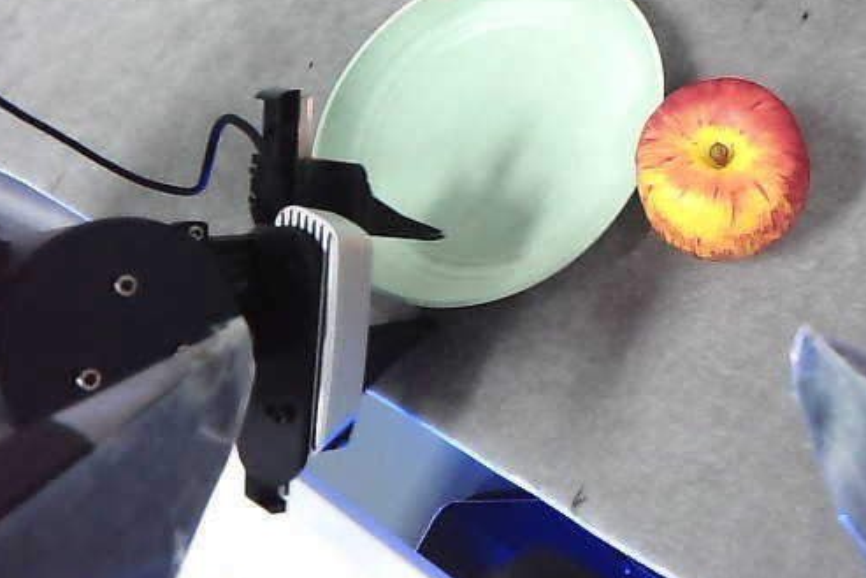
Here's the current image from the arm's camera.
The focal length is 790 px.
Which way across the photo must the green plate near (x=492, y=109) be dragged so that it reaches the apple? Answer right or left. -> Right
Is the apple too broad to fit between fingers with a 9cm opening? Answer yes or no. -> No
